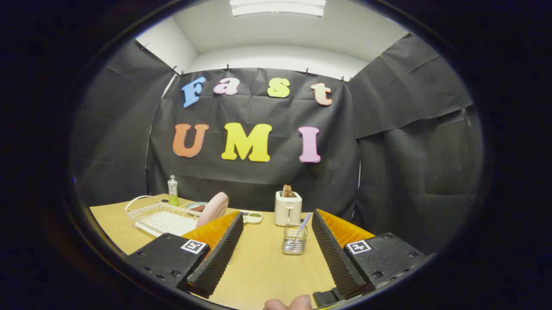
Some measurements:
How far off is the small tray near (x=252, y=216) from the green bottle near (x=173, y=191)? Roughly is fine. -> Approximately 50 cm.
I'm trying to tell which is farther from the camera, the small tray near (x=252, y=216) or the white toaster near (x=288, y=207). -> The small tray.
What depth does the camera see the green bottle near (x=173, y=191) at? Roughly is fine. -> Approximately 60 cm.
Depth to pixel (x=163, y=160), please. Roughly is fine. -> Approximately 84 cm.
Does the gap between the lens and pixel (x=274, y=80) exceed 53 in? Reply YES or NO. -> NO.
